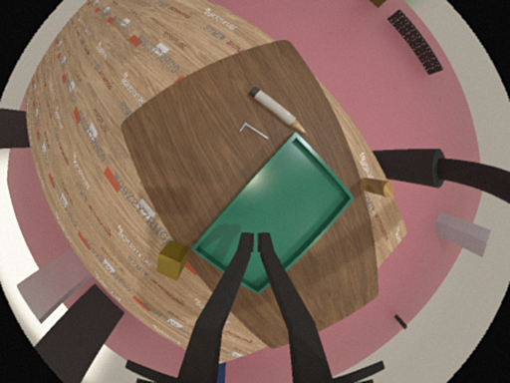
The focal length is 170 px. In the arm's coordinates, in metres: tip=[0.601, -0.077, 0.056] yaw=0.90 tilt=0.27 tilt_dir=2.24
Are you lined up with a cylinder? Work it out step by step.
Cylinder: pixel (377, 187)
Spot straight below the gripper: (252, 216)
Offset right in the image ≈ 0.160 m
Offset up in the image ≈ 0.043 m
Image right, in the arm's axes = (cos(yaw), sin(yaw)) = (cos(0.90), sin(0.90)) = (0.622, 0.783)
Image up, in the arm's axes = (-sin(yaw), cos(yaw)) = (-0.783, 0.622)
Move = offset right × image right + offset up × image up = 0.160 × (0.622, 0.783) + 0.043 × (-0.783, 0.622) = (0.066, 0.152) m
New position = tip + move = (0.601, -0.077) + (0.066, 0.152) = (0.667, 0.075) m
Length of the move = √(0.066² + 0.152²) = 0.166 m
Lined up (within 0.02 m)? 0.166 ≥ 0.02, so no
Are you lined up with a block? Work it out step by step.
Block: pixel (172, 259)
Spot straight below the gripper: (252, 216)
Offset right in the image ≈ -0.098 m
Offset up in the image ≈ -0.045 m
Image right, in the arm's axes = (cos(yaw), sin(yaw)) = (cos(0.90), sin(0.90)) = (0.622, 0.783)
Image up, in the arm's axes = (-sin(yaw), cos(yaw)) = (-0.783, 0.622)
Move = offset right × image right + offset up × image up = -0.098 × (0.622, 0.783) + (-0.045) × (-0.783, 0.622) = (-0.026, -0.105) m
New position = tip + move = (0.601, -0.077) + (-0.026, -0.105) = (0.575, -0.182) m
Length of the move = √((-0.026)² + (-0.105)²) = 0.108 m
Lined up (within 0.02 m)? 0.108 ≥ 0.02, so no
